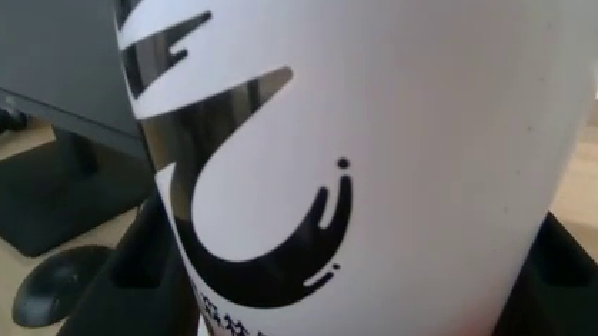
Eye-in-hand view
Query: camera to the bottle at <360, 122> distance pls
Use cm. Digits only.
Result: 5.6
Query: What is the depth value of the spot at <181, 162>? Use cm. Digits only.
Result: 6.7
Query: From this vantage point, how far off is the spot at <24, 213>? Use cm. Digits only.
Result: 47.2
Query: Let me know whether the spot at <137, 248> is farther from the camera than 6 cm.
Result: yes
